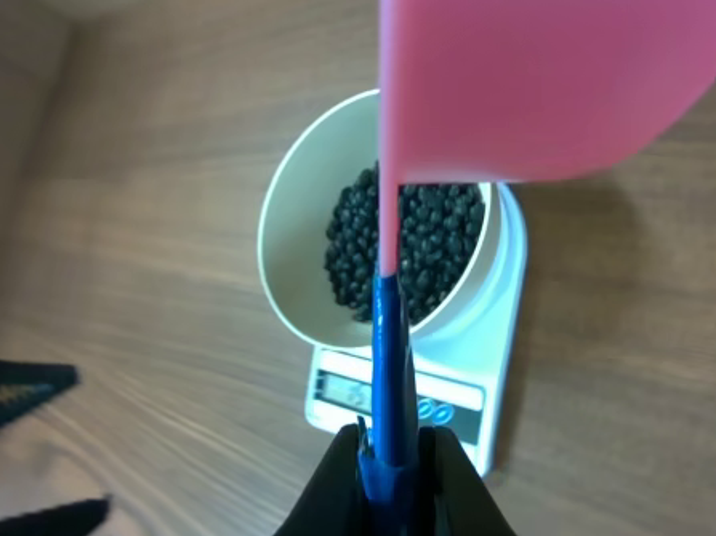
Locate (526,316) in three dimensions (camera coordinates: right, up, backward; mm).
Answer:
(114, -33, -345)

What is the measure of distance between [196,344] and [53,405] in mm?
258

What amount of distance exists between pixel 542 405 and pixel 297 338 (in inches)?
8.57

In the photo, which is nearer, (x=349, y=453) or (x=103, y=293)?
(x=349, y=453)

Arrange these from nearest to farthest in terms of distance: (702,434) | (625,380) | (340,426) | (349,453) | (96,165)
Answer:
(349,453), (702,434), (625,380), (340,426), (96,165)

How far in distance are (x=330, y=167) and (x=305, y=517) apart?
333 millimetres

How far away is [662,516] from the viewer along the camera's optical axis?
0.276 meters

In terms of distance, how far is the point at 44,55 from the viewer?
86.2 cm

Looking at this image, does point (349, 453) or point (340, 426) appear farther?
point (340, 426)

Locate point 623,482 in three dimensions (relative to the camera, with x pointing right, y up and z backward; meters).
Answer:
(0.155, -0.125, -0.290)

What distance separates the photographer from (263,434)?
1.499ft

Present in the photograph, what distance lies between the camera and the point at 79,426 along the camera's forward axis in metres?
0.617

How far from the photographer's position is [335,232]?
0.383 meters

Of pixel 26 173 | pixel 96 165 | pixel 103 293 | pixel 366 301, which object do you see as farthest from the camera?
pixel 26 173

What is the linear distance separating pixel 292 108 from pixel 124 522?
1.468 ft

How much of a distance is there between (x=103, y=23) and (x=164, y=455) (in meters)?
0.672

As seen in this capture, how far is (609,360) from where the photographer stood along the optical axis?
0.309 metres

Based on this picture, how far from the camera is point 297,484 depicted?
1.394ft

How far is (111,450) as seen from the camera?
57.4 cm

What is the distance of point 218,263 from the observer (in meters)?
0.542

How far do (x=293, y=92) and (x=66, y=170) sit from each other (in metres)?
0.434

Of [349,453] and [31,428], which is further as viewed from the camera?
[31,428]

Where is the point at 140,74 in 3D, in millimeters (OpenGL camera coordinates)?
(-294, 264, -726)
